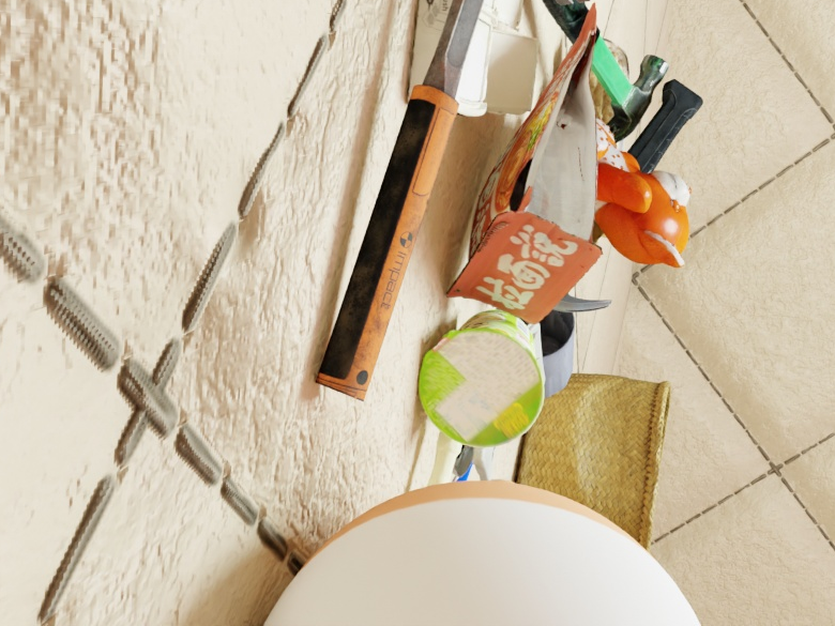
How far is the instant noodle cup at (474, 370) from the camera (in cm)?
81.2
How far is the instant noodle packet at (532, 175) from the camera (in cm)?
79.7
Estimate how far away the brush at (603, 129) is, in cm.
118.7
